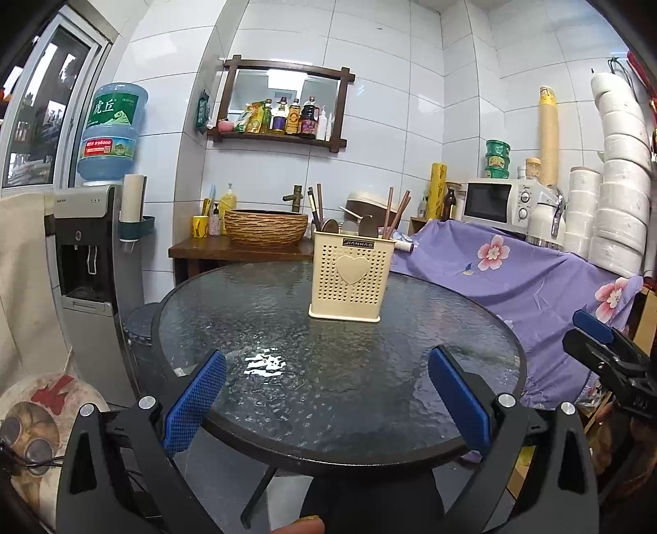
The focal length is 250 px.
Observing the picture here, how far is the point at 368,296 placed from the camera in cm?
45.2

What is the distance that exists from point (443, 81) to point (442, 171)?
2.731 ft

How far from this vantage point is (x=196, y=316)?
0.397 meters

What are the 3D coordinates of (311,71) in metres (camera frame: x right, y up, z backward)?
(-0.098, 1.193, -1.111)

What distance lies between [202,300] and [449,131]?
5.714 ft

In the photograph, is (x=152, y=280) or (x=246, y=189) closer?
(x=152, y=280)

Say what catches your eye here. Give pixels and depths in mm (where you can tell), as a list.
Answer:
- microwave [493,201]: 985 mm
- water dispenser [90,267]
- cream perforated utensil holder [349,279]: 440 mm
- round glass table [288,370]
- woven basin [265,228]: 965 mm
- purple flowered cloth [513,271]: 748 mm

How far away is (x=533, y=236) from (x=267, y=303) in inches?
37.20

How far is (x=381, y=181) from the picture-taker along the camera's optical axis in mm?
1453

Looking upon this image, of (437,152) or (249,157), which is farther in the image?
(437,152)

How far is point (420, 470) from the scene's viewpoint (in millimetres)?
176

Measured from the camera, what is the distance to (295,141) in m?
1.233

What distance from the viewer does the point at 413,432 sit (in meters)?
0.213

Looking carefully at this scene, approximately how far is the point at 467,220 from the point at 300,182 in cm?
94.1

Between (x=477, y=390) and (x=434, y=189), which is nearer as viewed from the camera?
(x=477, y=390)

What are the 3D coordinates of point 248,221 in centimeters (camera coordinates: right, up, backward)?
(-31.5, 21.8, -94.8)

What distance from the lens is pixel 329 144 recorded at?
1.264 metres

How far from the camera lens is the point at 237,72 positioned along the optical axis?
1059 millimetres
